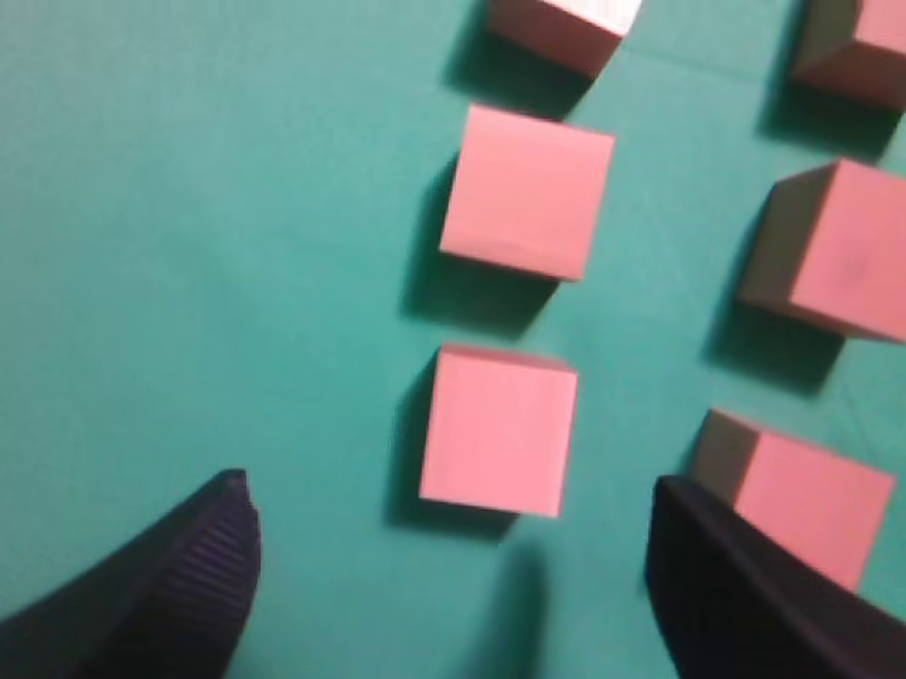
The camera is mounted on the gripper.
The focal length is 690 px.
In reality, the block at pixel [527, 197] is 3 cm wide.
